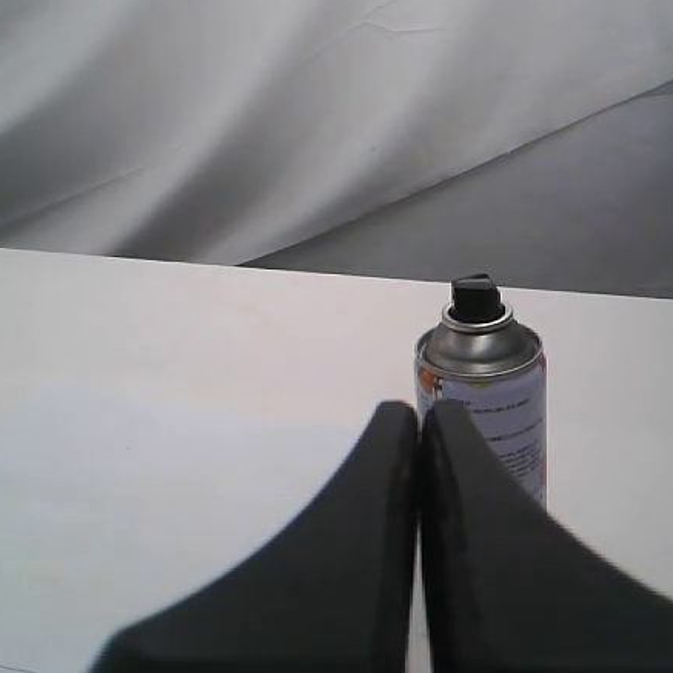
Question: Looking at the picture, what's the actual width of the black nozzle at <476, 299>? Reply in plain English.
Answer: The black nozzle at <476, 299>: about 0.021 m.

